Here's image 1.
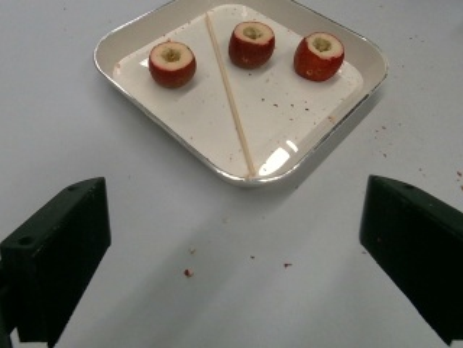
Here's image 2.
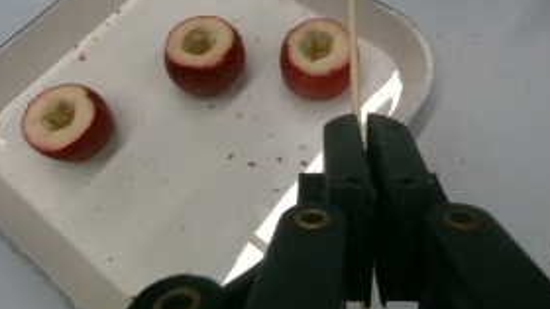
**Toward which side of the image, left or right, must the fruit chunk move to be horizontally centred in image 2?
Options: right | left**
right

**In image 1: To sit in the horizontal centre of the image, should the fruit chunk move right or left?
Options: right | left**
left

